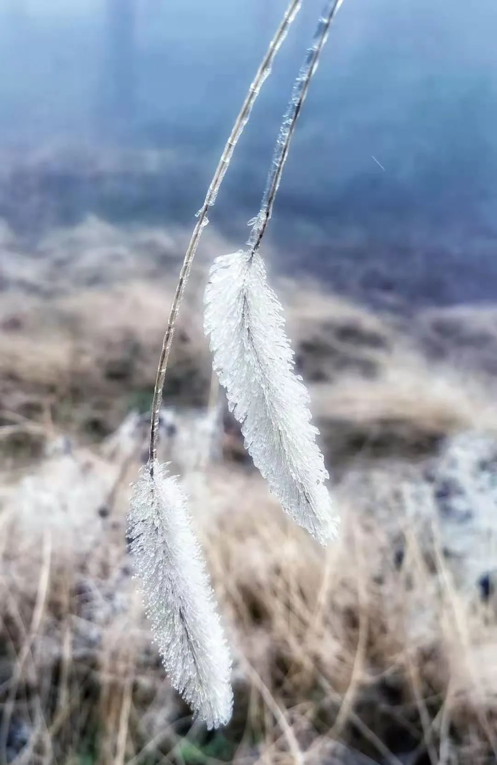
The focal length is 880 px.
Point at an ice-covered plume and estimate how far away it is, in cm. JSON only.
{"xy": [266, 388], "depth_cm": 20.0}
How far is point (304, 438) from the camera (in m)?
0.203
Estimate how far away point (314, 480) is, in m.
0.203
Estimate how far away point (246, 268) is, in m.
0.202
